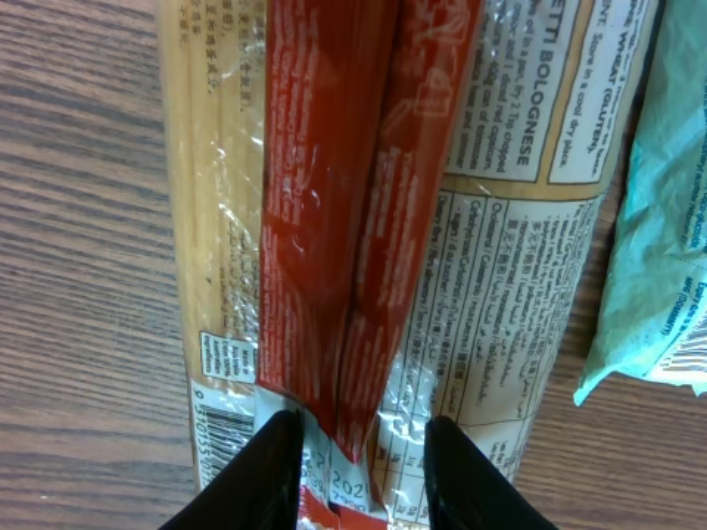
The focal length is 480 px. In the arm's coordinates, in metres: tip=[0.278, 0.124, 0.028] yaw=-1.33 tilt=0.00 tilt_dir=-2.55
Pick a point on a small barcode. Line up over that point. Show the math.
Small barcode: at (700, 355)
Where the gripper would land: (363, 438)
Offset right in the picture: about 0.073 m
Offset up in the picture: about 0.011 m
Picture right, in the arm's axes = (cos(yaw), sin(yaw)) = (cos(-1.33), sin(-1.33)) = (0.238, -0.971)
Picture up, in the arm's axes = (-sin(yaw), cos(yaw)) = (0.971, 0.238)
Move = offset right * picture right + offset up * picture up = 0.073 * (0.238, -0.971) + 0.011 * (0.971, 0.238) = (0.028, -0.068) m
Goal = tip + move = (0.278, 0.124) + (0.028, -0.068) = (0.306, 0.056) m
Distance to move = sqrt(0.028^2 + (-0.068)^2) = 0.074 m
Lined up before the move (within 0.02 m)? 0.074 >= 0.02, so no
